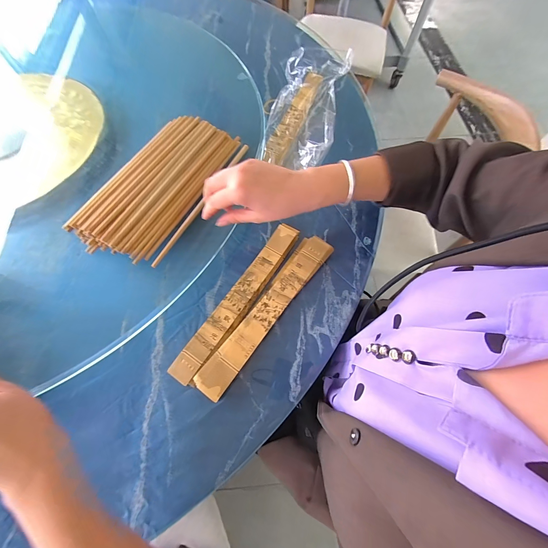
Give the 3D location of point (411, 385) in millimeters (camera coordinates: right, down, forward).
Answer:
(113, 92, 217)

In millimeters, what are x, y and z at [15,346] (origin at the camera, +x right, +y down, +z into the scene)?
(-328, 92, 334)

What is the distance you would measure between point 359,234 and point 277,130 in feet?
0.82

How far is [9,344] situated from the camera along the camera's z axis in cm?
33.4

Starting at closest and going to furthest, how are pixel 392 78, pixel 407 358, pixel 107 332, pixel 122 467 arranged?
pixel 407 358
pixel 122 467
pixel 107 332
pixel 392 78

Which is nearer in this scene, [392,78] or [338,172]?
[338,172]

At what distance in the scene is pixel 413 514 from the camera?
15.6 centimetres

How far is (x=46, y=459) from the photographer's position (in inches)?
8.79

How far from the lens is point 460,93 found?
0.71 meters

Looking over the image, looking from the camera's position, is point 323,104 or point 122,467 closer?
point 122,467

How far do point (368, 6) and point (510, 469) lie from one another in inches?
104.46

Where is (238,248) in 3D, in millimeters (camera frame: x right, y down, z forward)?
(-57, -40, 422)

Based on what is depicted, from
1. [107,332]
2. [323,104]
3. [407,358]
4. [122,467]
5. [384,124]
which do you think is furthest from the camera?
[384,124]

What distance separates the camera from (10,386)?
24.4 cm

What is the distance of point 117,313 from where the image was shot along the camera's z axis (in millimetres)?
380

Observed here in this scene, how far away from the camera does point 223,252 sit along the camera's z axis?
0.42 meters

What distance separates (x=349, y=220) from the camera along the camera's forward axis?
444 mm

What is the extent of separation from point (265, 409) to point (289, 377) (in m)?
0.05

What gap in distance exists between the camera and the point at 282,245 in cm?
40.9

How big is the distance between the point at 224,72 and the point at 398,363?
62.8cm

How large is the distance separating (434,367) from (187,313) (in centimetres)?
30.5

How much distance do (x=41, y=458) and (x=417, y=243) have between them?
864 mm

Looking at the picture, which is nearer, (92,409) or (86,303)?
(92,409)
